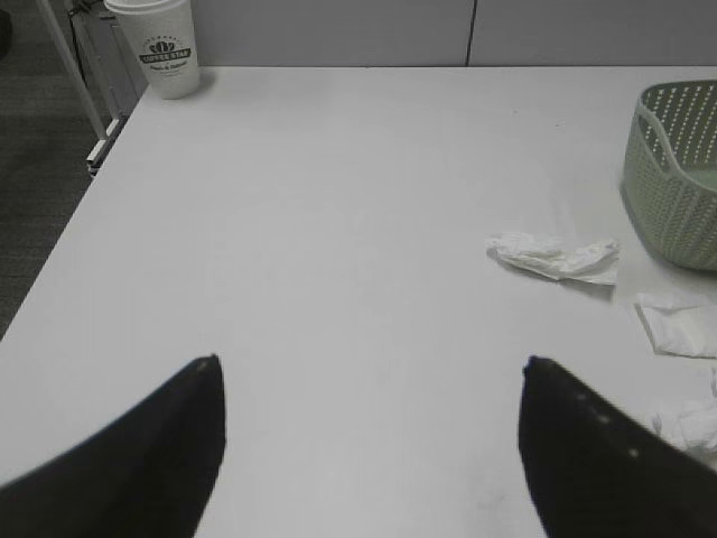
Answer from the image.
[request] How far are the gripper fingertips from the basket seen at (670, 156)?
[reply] 38.2 centimeters
